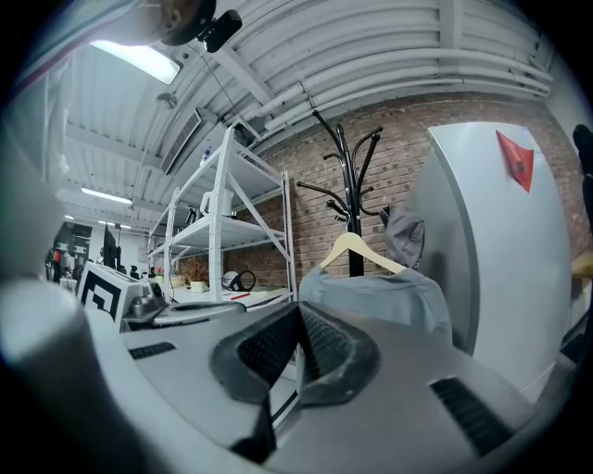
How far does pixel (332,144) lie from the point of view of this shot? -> About 42.5 inches from the camera.
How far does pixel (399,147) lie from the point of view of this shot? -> About 31.4 inches from the camera.
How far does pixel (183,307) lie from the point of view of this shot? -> About 5.3 inches from the camera.
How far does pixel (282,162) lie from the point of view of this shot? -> About 52.4 inches from the camera.
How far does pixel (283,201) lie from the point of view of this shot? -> About 44.0 inches from the camera.
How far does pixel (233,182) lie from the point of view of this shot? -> About 26.5 inches from the camera.
